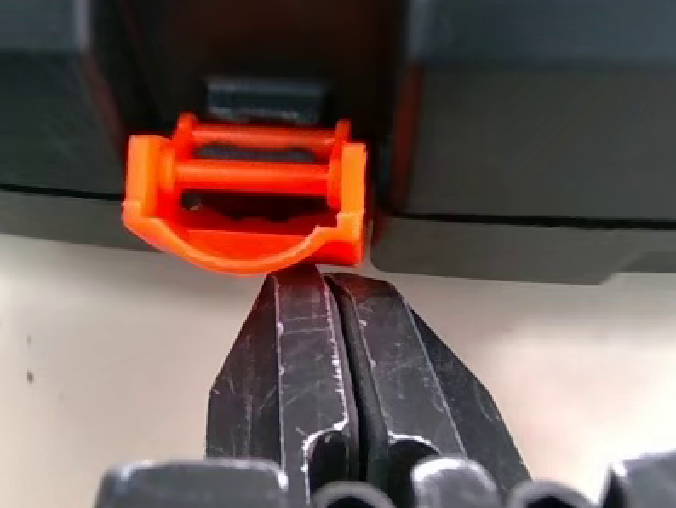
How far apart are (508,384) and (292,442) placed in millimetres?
67

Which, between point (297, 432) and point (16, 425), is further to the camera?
point (16, 425)

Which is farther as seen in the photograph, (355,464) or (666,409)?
(666,409)

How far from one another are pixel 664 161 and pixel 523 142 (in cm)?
1.7

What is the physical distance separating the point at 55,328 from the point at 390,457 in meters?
0.087

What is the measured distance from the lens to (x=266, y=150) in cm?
8.7

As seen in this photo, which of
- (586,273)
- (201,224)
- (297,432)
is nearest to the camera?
(297,432)

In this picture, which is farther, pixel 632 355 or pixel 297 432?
pixel 632 355

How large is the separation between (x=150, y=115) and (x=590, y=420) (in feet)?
0.280

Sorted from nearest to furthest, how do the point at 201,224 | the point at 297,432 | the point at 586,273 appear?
the point at 297,432, the point at 201,224, the point at 586,273

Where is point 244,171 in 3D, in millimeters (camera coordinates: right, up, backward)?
(-12, 10, -83)

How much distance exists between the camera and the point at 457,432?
0.210 feet

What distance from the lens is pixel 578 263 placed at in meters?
0.109

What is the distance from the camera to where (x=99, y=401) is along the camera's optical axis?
4.69 inches

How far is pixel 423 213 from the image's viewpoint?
9.5 cm

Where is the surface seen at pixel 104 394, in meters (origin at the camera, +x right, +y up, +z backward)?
(-0.043, -0.026, -0.120)

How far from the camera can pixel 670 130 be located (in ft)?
0.259

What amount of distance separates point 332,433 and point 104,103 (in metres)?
0.052

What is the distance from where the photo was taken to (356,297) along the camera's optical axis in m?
0.088

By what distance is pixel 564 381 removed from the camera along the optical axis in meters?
0.118

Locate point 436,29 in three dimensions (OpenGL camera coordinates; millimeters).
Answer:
(10, 24, -74)

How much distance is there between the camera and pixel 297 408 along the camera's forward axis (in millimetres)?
63

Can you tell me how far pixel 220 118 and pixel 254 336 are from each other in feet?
0.100
